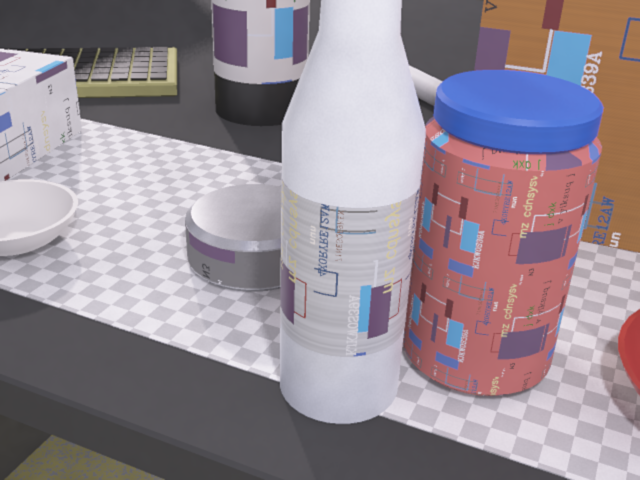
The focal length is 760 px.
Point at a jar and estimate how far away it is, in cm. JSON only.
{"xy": [499, 227], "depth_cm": 32.6}
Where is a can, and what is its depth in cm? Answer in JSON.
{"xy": [237, 237], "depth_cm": 43.9}
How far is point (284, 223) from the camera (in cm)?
32.7
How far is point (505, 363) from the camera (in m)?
0.36
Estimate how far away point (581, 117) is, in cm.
31.2
